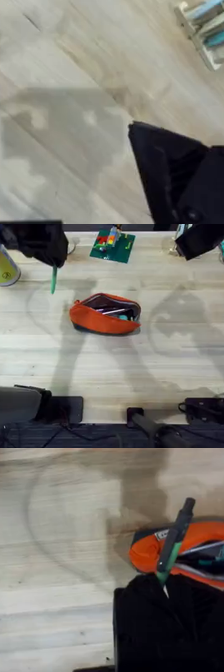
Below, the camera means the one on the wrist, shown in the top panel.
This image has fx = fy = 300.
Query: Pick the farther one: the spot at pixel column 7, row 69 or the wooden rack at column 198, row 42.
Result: the wooden rack at column 198, row 42
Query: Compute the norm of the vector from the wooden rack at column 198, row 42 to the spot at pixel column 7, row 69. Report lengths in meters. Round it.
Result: about 0.32 meters
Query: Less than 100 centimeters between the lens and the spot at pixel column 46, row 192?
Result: yep
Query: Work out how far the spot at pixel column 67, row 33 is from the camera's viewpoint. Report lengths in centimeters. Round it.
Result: about 48 centimeters
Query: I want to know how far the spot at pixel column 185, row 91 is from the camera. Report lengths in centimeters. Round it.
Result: about 55 centimeters
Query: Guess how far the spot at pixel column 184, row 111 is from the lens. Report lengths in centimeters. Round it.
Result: about 55 centimeters
